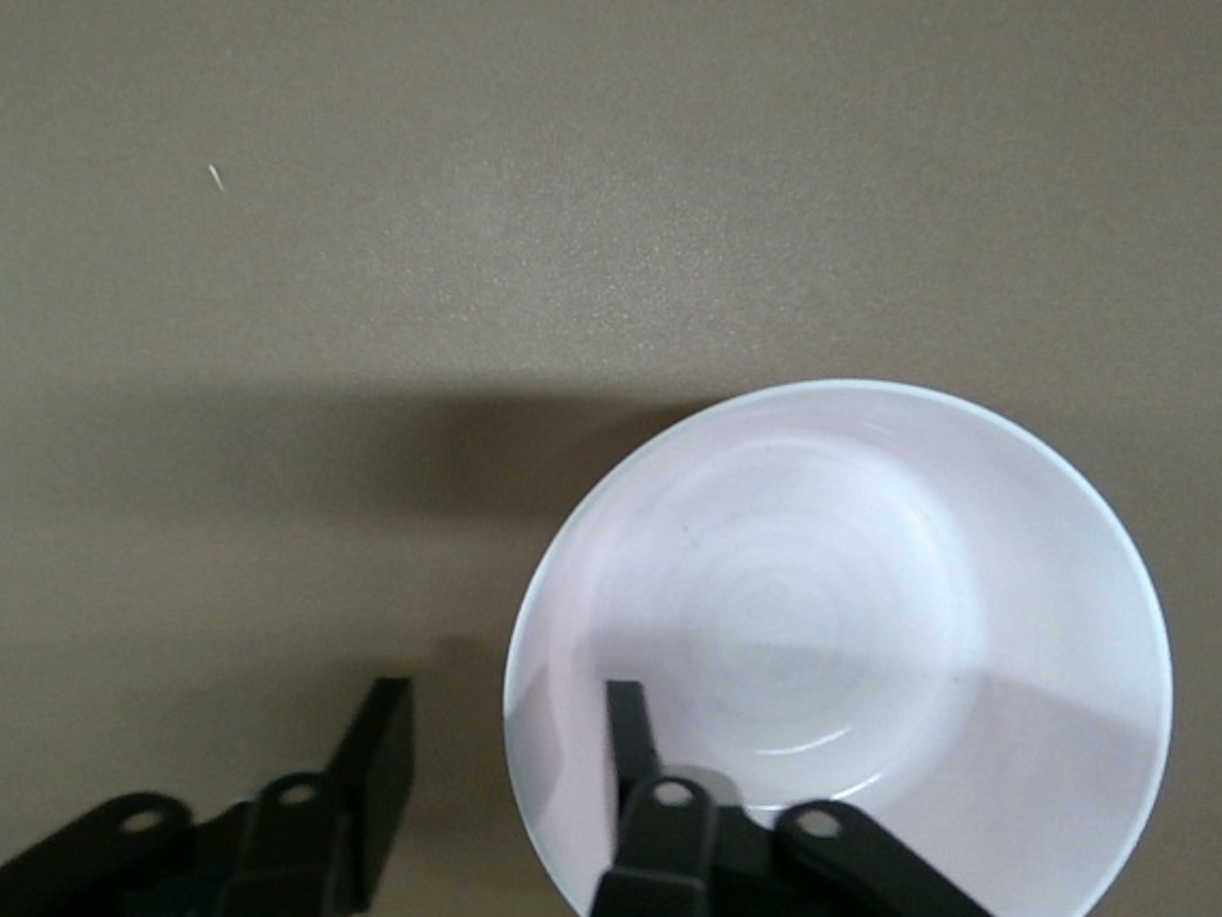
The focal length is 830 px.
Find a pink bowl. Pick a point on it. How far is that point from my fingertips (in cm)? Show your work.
Where the fingertips would meet: pixel (505, 726), depth ≈ 16.4 cm
Pink bowl: pixel (872, 618), depth ≈ 18.3 cm
Ahead = object depth − fingertip depth = 18.3 − 16.4 = 1.9 cm
Right of the fingertips ≈ 8.0 cm
Down from the fingertips ≈ -1.7 cm
Distance = √(ahead² + right² + down²) = √(1.9² + 8.0² + (-1.7)²) = 8.4 cm
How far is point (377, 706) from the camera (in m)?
0.147
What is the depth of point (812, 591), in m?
0.182
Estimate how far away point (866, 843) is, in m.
0.104
